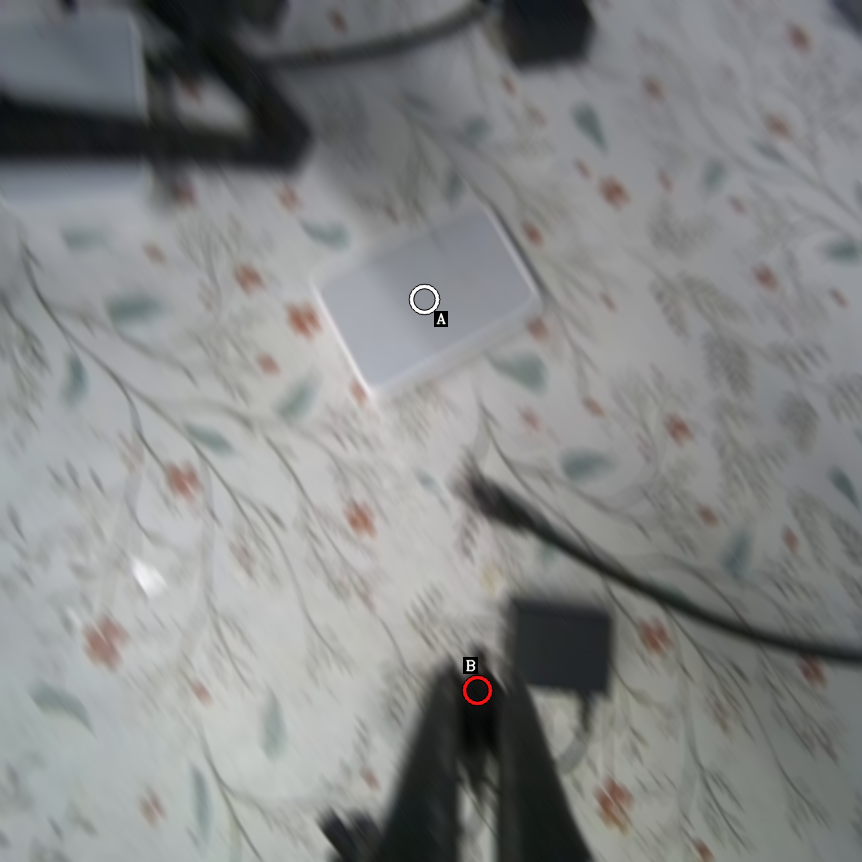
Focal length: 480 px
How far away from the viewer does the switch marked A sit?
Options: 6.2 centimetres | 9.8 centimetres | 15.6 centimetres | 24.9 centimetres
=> 24.9 centimetres
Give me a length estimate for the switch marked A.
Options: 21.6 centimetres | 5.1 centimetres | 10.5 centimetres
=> 10.5 centimetres
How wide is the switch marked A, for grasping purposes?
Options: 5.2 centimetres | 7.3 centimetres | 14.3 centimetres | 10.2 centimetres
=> 7.3 centimetres
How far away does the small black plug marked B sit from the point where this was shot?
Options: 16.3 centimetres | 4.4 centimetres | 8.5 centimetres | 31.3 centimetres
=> 8.5 centimetres
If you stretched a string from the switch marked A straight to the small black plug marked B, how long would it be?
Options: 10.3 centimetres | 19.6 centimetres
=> 19.6 centimetres
